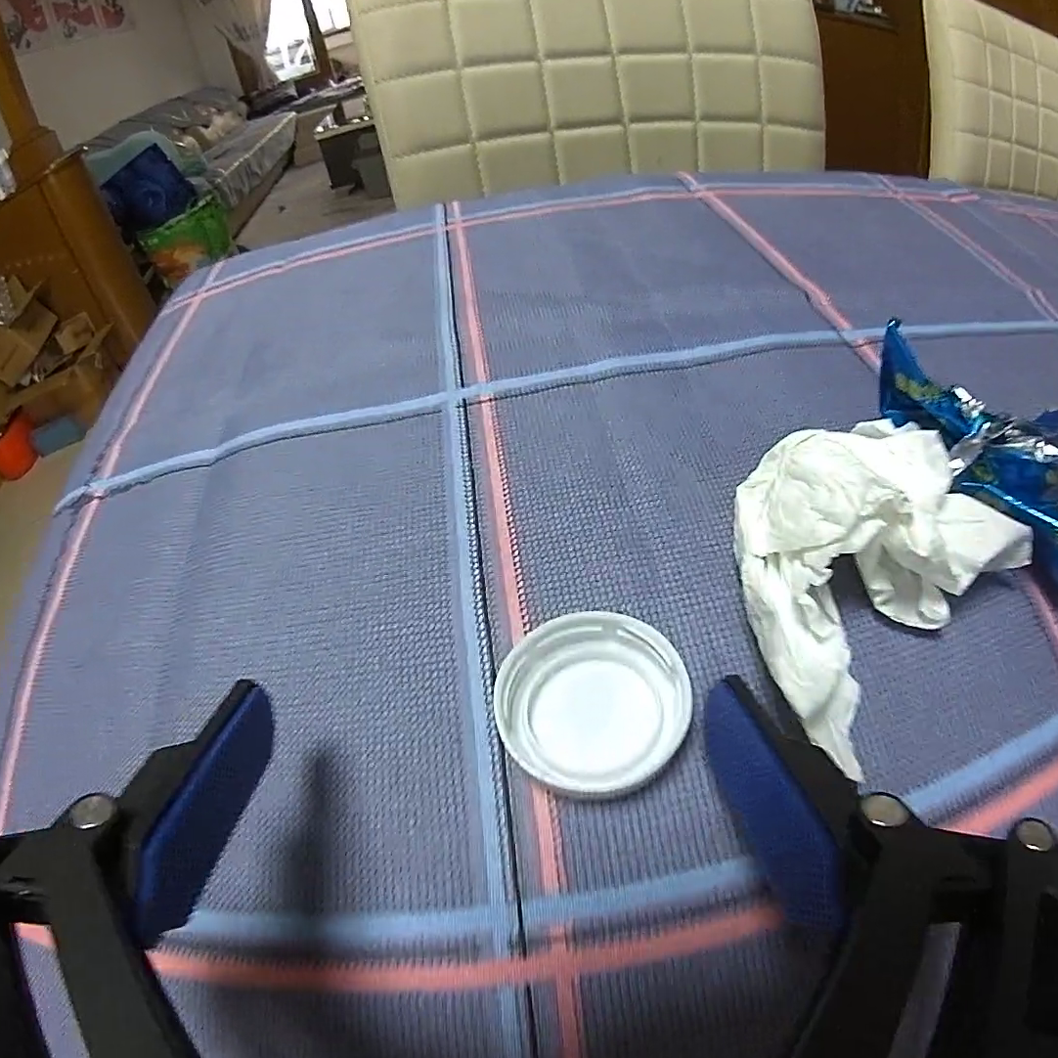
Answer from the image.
Query: If you scanned the image starting at its right edge, which would you reach last, the white tissue or the white lid?
Result: the white lid
Query: If each object's y is its pixel distance from the top edge of the image, which is farther from zero, the white lid or the white tissue?
Result: the white lid
Query: Which way should the white tissue slide to get closer to the centre of the photo, left or right?
Result: left
Query: Once the picture is rotated 180 degrees, which would have the larger top-origin y pixel value, the white tissue or the white lid?
Result: the white tissue
